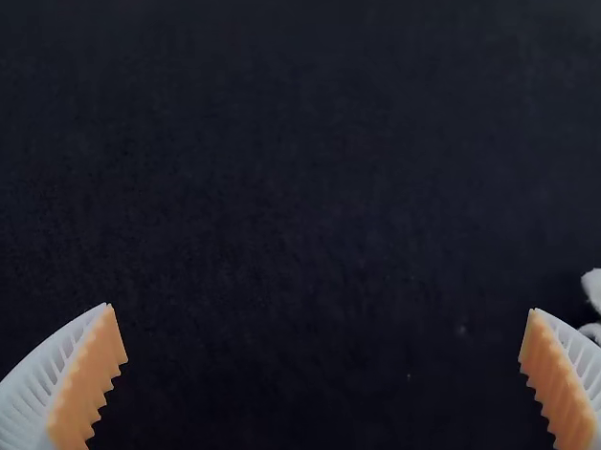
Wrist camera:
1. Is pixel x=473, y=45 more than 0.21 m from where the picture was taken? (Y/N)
Y
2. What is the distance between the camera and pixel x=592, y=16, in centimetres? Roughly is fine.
Around 49 cm
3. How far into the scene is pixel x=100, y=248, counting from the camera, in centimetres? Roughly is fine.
Around 21 cm
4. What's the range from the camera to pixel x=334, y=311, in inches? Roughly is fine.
Around 9 in
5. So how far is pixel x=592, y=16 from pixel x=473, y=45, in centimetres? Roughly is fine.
Around 28 cm
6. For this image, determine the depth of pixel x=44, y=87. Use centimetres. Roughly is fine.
Around 25 cm
